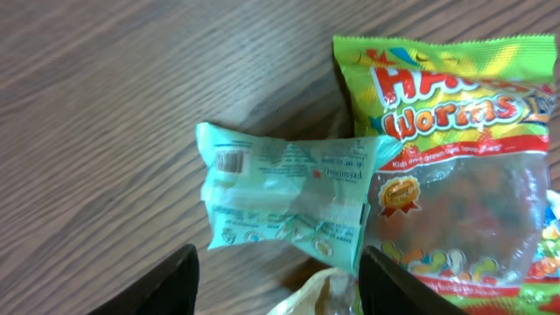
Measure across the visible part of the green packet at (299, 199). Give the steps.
Real size ≈ 10.2 cm
Opposite edges: (201, 192), (368, 204)
Size in pixels = √((368 − 201)² + (204 − 192)²) = 167 px
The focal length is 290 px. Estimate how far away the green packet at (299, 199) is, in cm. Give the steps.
Distance = focal length × real size / size in pixels = 290 × 10.2 / 167 = 17.7 cm
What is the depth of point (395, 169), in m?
0.171
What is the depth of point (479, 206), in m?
0.169
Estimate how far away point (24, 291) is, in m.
0.234
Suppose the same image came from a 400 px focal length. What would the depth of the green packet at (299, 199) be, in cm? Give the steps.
Distance = focal length × real size / size in pixels = 400 × 10.2 / 167 = 24.4 cm
